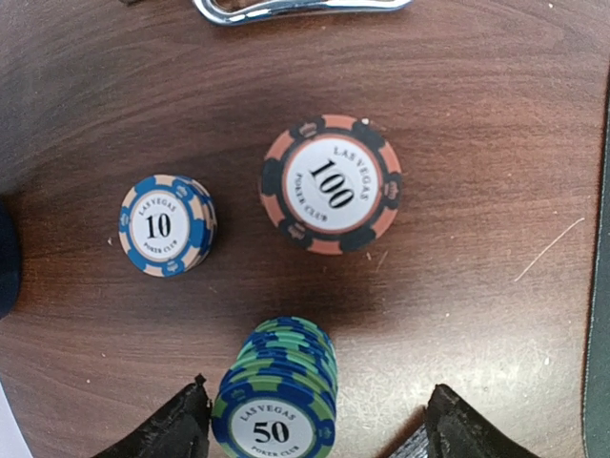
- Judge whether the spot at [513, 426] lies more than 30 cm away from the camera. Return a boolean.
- false
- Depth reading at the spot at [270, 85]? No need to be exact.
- approx. 13 cm
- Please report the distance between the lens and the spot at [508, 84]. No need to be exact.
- approx. 12 cm
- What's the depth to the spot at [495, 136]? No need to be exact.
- approx. 12 cm
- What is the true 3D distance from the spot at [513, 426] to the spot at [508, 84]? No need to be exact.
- approx. 18 cm
